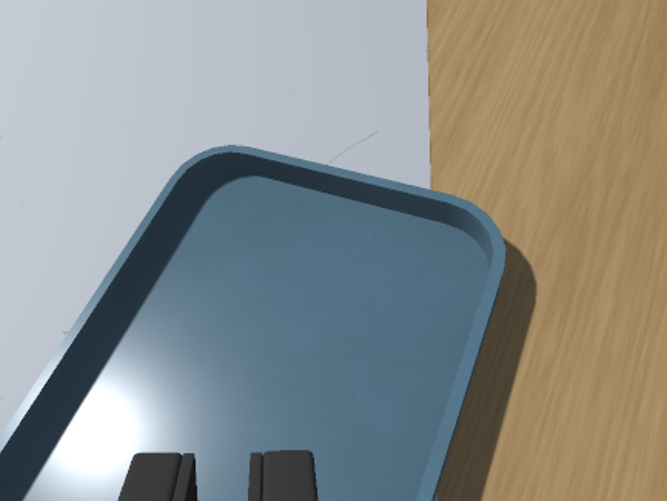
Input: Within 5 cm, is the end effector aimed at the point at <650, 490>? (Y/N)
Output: N
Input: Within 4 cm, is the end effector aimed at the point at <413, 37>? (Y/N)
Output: N
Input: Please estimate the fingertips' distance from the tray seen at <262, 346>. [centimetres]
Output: 8.4 cm in a straight line.
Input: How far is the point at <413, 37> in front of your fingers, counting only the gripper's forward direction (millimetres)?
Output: Approx. 181 mm.
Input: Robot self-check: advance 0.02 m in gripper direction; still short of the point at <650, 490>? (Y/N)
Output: Y
